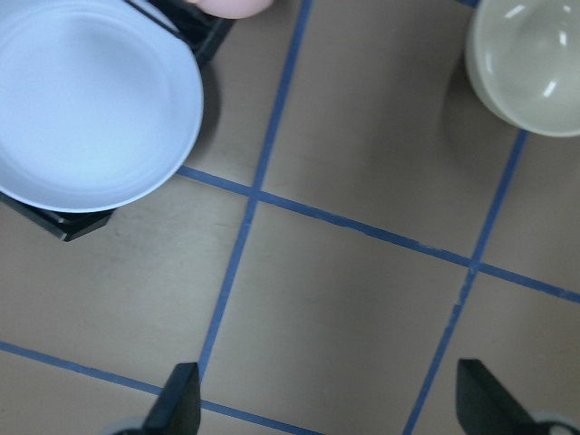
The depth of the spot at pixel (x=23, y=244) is 42.0 cm.
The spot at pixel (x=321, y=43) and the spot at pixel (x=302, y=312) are 26.9 cm apart.
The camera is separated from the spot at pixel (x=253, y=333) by 44.6 cm.
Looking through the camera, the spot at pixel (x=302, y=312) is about 44.3 cm away.
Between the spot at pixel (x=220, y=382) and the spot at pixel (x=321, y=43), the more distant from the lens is the spot at pixel (x=220, y=382).
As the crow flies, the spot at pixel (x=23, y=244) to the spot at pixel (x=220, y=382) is 24.8 cm.
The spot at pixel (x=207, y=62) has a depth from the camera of 39.4 cm.
